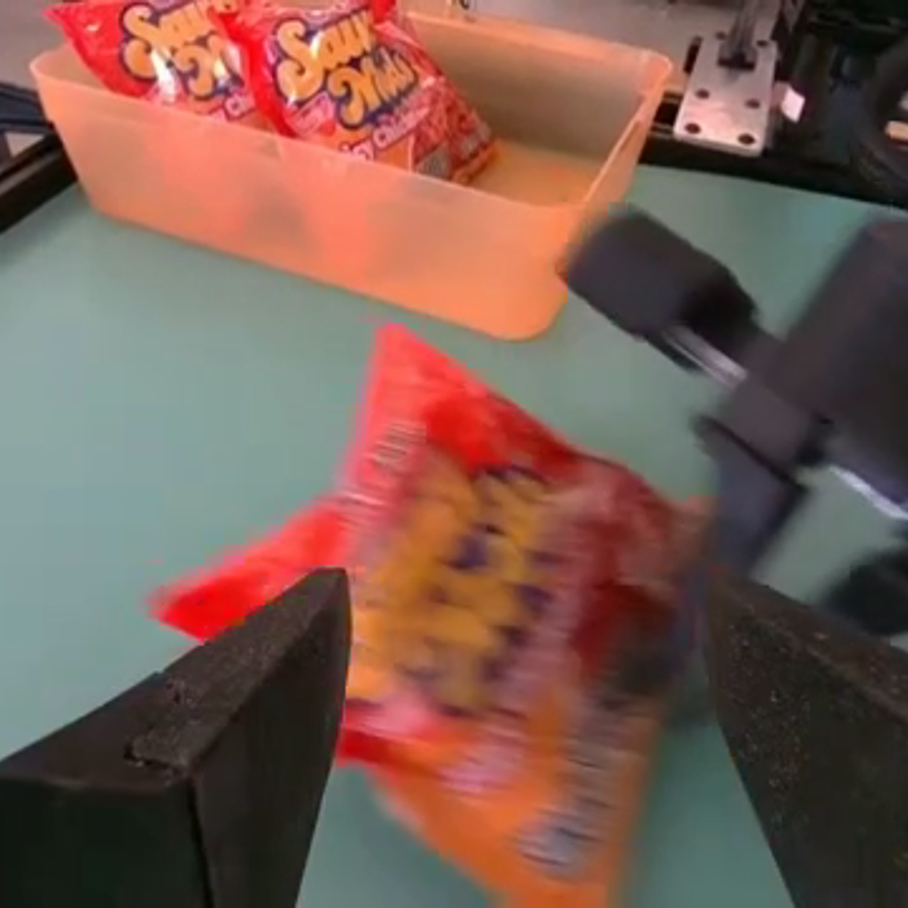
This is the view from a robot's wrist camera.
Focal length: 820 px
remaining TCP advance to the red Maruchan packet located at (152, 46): 12 in
